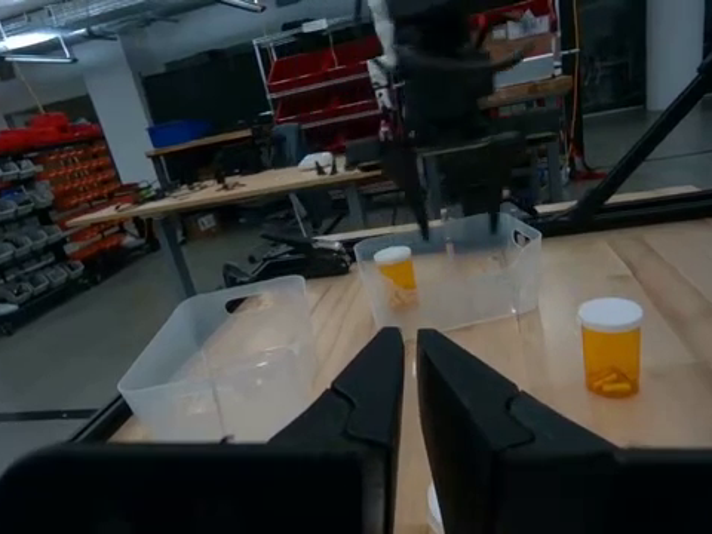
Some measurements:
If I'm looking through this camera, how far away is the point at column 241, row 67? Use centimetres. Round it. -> About 460 centimetres
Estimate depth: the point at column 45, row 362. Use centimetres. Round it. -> About 292 centimetres
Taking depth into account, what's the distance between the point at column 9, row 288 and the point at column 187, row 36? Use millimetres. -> About 2864 millimetres
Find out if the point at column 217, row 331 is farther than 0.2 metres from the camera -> Yep
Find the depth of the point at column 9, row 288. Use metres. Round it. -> About 3.60 metres
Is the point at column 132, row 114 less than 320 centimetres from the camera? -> Nope
